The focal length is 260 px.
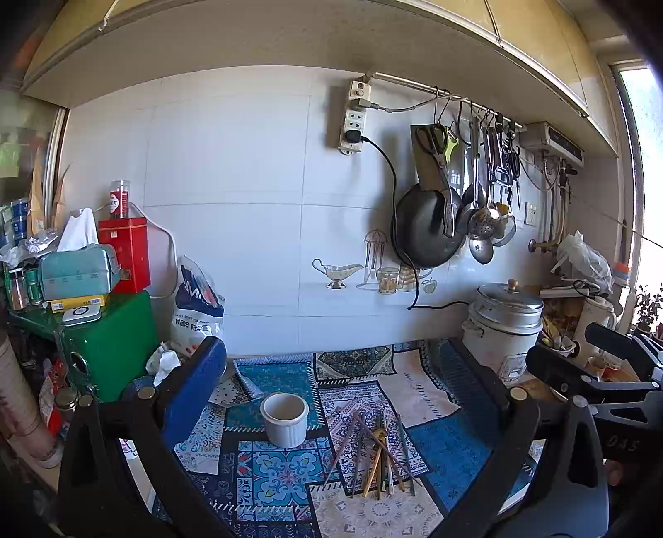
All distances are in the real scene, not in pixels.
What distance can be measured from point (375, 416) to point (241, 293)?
1.503 ft

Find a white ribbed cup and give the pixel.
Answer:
(285,419)

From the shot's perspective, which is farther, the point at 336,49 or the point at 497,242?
the point at 497,242

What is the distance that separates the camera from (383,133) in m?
0.60

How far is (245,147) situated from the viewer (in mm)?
553

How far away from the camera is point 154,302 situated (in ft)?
1.91

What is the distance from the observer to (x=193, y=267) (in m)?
0.51

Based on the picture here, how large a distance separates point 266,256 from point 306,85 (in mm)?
463

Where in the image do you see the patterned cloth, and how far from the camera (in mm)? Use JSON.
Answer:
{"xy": [277, 472], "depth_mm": 350}

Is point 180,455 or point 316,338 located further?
point 316,338

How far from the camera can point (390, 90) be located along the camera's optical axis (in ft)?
1.84

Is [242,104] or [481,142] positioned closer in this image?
[242,104]

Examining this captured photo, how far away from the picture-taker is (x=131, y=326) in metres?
0.44

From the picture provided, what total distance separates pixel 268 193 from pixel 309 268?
0.21 m

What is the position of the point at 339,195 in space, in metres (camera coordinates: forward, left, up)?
(0.620, -0.019, 0.179)

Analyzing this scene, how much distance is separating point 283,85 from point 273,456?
851mm

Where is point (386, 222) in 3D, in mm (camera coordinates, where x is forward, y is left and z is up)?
(655, -144, 117)

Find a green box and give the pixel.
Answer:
(110, 343)

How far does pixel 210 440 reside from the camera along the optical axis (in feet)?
1.29

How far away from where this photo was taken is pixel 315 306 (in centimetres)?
67.6
